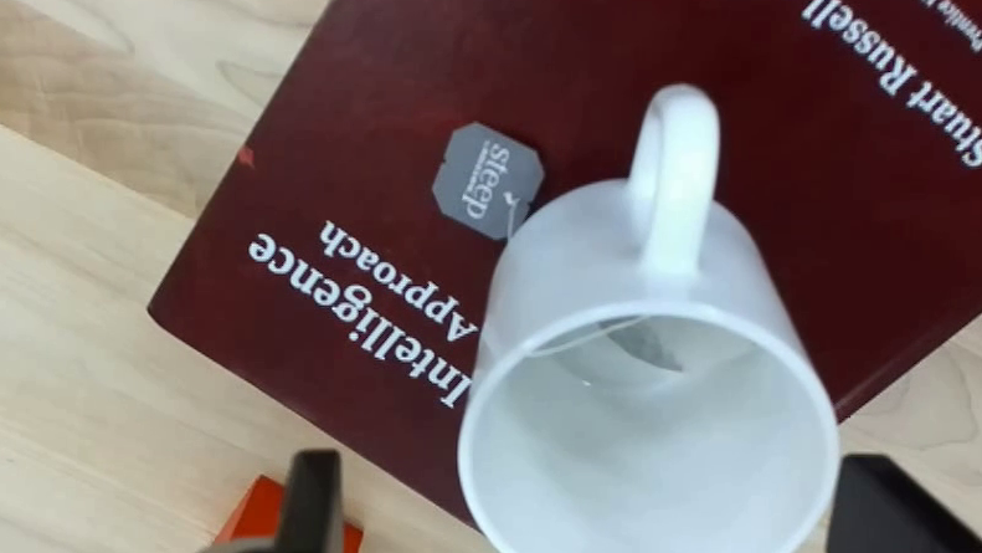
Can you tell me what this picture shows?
A white mug with a tea bag inside sits over a dark red book on a light wooden surface, with the gripper's dark fingers and part of a red-orange object at the bottom edge.

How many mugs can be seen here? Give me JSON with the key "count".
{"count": 1}

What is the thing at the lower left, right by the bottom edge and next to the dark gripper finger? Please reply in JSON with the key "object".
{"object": "a partly visible red-orange object with angular edges"}

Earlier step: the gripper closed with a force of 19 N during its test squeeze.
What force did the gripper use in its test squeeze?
The gripper used a force of 19 N.

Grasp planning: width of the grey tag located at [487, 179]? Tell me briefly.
About 1.1in across.

